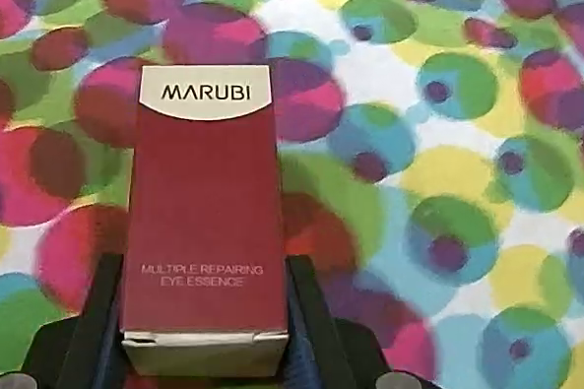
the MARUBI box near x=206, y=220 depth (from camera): 10.7 cm
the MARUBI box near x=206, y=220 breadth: 2.8 cm
